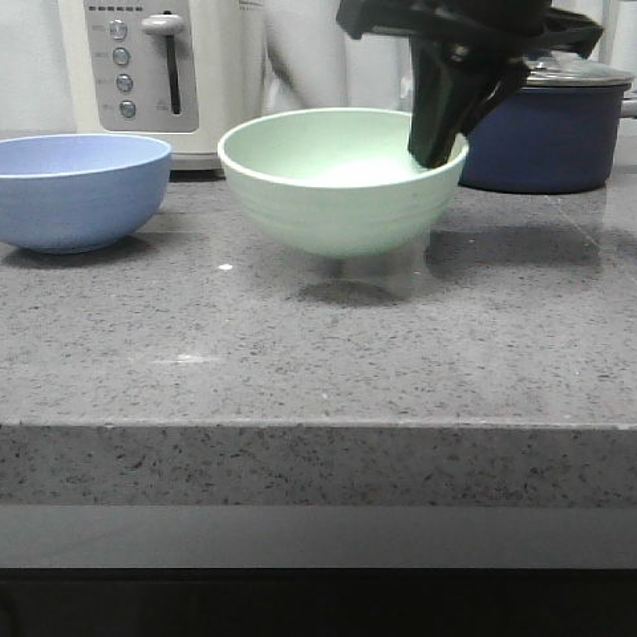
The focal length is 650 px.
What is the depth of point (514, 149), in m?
0.53
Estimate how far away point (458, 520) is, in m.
0.29
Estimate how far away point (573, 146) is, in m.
0.53
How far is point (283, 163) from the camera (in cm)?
41.0
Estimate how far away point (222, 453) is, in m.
0.25
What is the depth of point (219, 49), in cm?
54.8
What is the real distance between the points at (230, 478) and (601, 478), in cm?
14.3
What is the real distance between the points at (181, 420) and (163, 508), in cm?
6.2
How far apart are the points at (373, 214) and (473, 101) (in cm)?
9.6
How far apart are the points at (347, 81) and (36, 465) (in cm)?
66.4
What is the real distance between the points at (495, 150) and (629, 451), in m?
0.34
